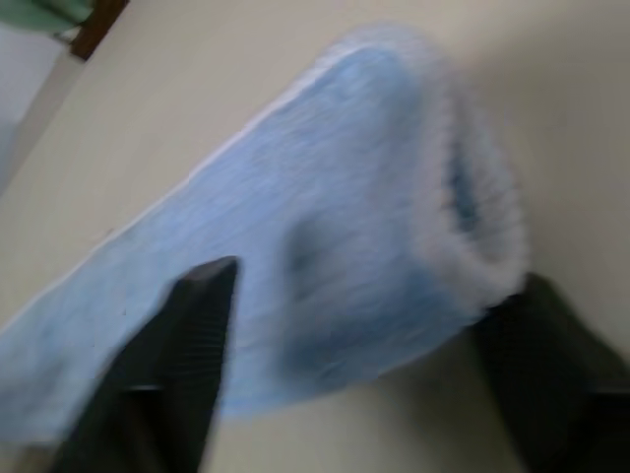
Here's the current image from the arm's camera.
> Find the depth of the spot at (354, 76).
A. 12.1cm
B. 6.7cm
A. 12.1cm
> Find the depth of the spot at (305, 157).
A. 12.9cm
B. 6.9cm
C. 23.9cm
A. 12.9cm
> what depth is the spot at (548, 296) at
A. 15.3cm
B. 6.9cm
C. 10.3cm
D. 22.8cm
B. 6.9cm
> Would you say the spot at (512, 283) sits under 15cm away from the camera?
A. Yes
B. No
A. Yes
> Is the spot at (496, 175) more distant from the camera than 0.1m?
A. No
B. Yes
A. No
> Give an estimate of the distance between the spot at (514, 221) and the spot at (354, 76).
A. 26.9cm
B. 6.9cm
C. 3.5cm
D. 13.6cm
B. 6.9cm
